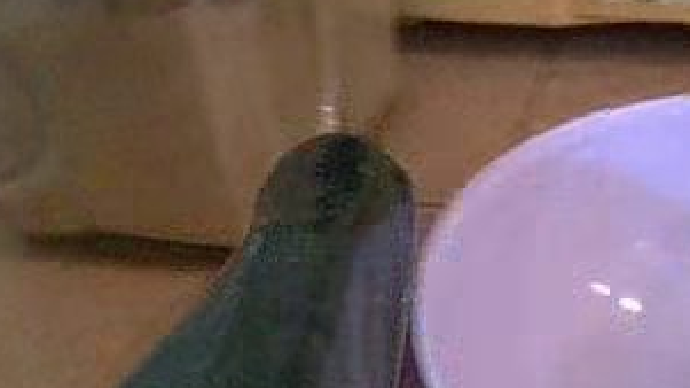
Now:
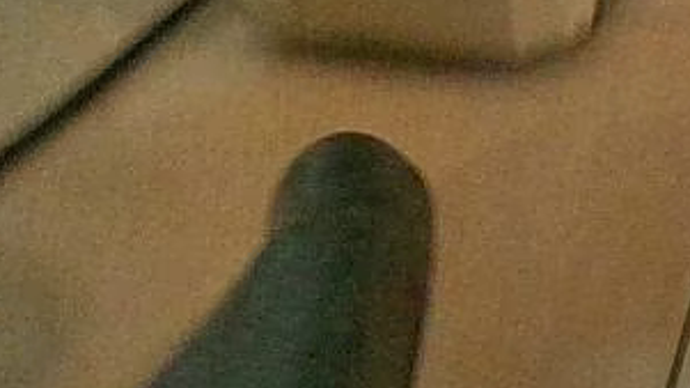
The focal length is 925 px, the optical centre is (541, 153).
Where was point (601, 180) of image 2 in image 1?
hidden
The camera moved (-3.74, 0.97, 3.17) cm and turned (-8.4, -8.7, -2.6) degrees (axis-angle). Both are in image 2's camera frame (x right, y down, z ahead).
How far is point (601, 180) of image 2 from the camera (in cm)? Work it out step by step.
In image 1: hidden, so can't triangulate
Depth ≈ 23.0 cm
